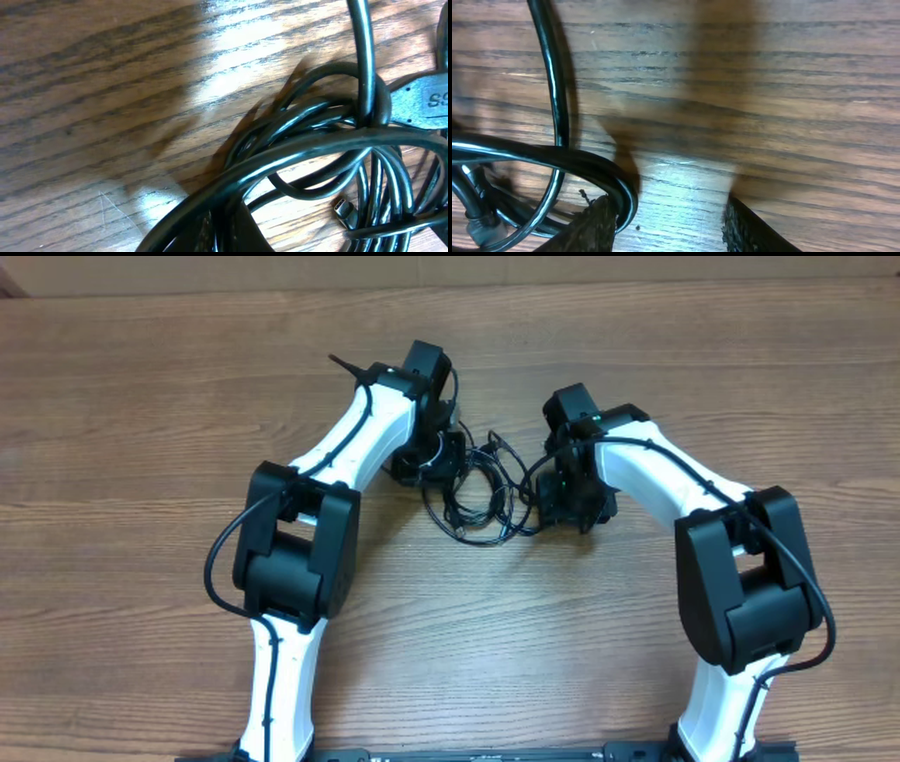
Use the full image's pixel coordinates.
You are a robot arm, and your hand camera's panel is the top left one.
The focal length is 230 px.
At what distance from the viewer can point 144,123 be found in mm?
76

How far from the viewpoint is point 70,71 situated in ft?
0.207

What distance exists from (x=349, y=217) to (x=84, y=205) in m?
0.132

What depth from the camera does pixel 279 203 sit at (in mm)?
113

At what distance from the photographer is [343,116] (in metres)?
0.084

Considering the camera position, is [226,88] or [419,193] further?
[419,193]

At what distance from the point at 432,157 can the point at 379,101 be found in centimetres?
8.8

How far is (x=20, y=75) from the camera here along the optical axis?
6.0cm

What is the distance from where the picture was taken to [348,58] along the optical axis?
0.087m

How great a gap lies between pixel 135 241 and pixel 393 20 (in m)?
0.137

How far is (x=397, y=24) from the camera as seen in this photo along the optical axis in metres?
0.087

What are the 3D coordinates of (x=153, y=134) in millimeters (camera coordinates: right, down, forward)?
(-24, 3, 78)

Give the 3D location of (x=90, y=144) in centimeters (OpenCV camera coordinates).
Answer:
(-4.4, 0.6, 7.3)

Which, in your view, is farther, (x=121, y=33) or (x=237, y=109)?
(x=237, y=109)

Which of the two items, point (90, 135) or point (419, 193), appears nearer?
point (90, 135)

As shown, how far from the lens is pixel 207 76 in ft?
0.245

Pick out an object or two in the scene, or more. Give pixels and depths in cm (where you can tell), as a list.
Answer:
- small connector (341, 209): 12.6 cm
- cables (316, 140)
- grey plug (427, 102): 9.7 cm

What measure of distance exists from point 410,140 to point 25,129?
12.7 cm
